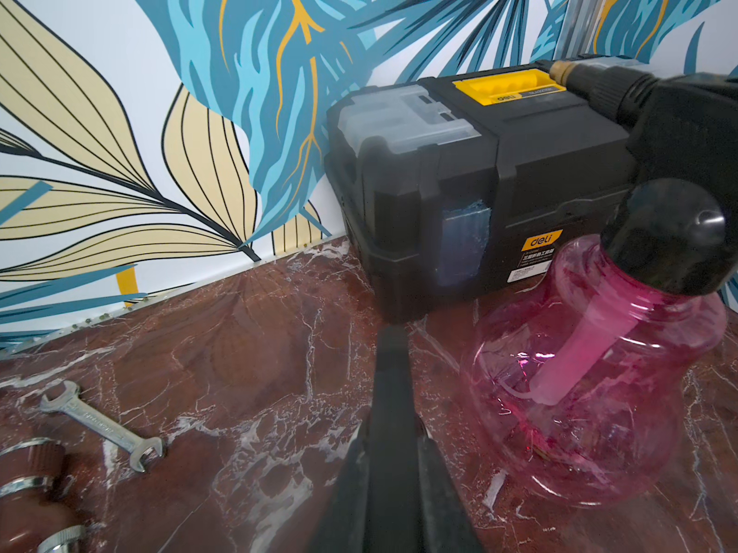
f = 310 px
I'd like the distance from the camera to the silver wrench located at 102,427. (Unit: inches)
12.0 in

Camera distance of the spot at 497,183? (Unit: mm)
248 mm

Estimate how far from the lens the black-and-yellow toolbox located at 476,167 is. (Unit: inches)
9.6 in

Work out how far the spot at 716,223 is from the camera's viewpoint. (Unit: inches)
4.2 in

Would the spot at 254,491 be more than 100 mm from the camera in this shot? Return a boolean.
true

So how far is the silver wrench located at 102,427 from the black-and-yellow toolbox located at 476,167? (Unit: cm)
39.7 cm

